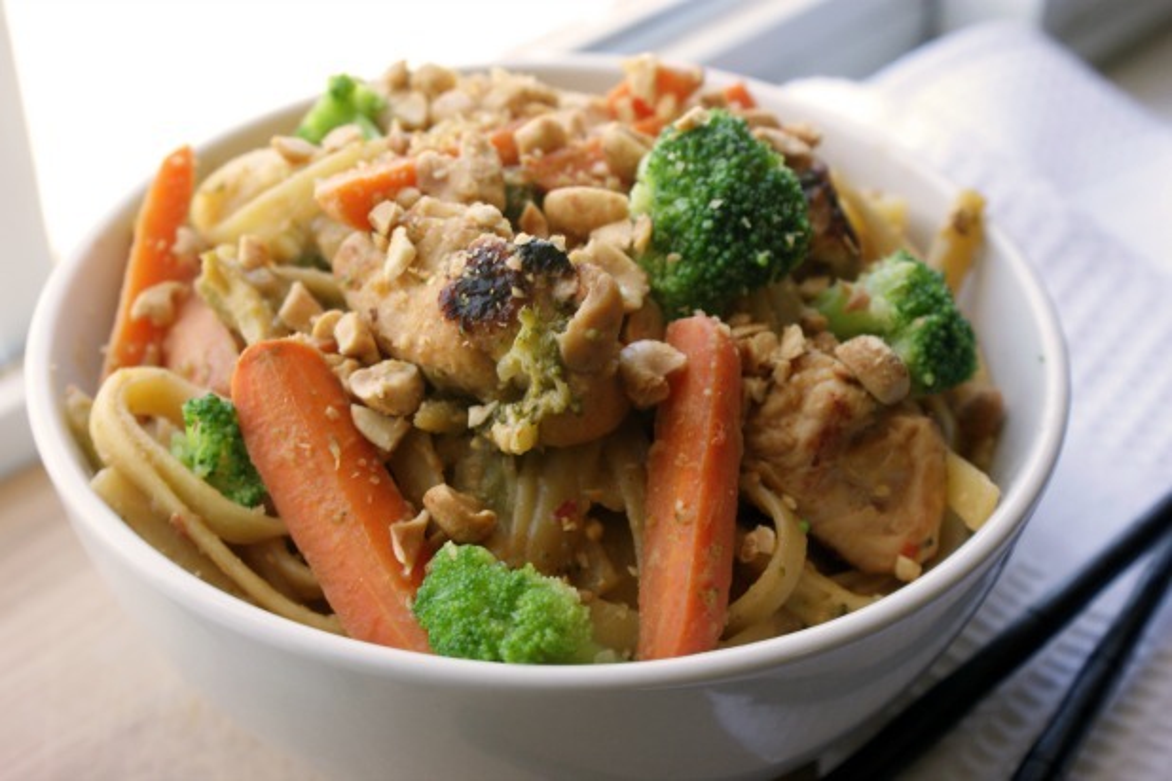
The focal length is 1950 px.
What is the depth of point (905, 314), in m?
0.32
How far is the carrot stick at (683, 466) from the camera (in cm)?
29.9
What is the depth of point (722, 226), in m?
0.31
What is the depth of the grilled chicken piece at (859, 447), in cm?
30.8
